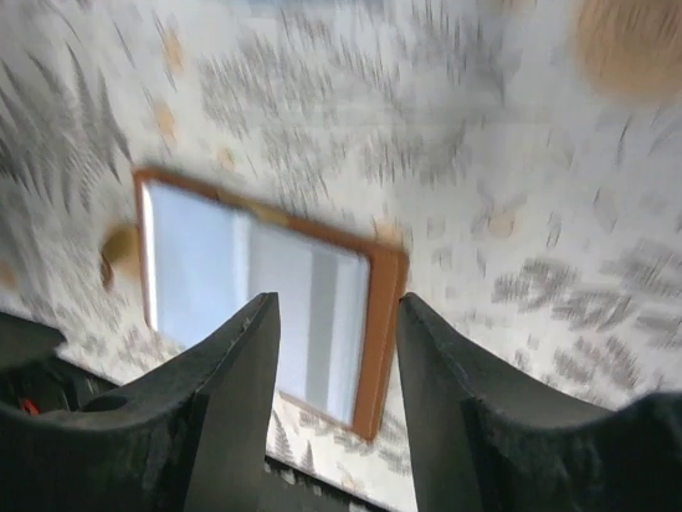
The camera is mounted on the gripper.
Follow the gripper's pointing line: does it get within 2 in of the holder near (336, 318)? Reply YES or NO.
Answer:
NO
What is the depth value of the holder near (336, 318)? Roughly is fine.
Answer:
9 in
